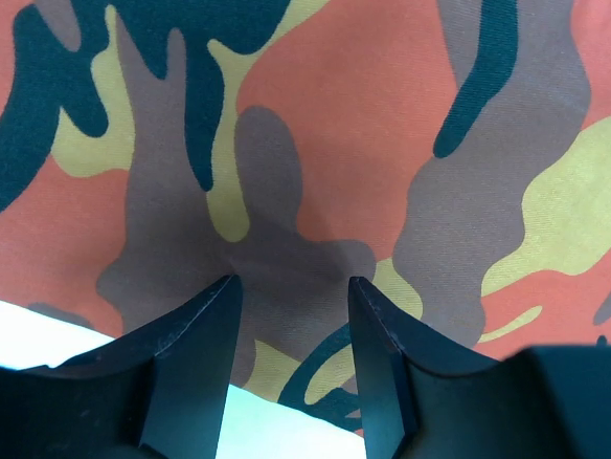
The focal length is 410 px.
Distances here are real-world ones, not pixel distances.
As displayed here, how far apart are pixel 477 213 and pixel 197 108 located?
0.111 metres

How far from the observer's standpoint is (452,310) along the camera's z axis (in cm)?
17.5

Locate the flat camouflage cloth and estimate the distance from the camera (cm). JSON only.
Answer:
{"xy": [325, 114], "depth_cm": 13.4}

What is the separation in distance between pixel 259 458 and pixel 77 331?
0.324 ft

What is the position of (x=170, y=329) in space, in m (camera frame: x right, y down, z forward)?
(-0.031, 0.023, 0.093)

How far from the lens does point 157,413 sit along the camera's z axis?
7.1cm

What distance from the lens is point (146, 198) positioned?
13.2 cm

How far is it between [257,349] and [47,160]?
0.322 feet

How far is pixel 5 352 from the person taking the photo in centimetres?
14.1

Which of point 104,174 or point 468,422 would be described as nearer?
point 468,422

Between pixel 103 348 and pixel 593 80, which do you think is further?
pixel 593 80

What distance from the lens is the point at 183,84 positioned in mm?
123

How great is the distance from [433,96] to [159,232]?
103mm

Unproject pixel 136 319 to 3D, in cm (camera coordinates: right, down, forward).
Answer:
(-5.9, 3.1, 14.2)

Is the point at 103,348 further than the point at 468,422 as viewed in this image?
Yes

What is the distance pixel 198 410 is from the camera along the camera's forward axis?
0.097m

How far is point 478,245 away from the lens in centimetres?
16.6

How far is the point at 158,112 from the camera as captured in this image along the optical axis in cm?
12.4
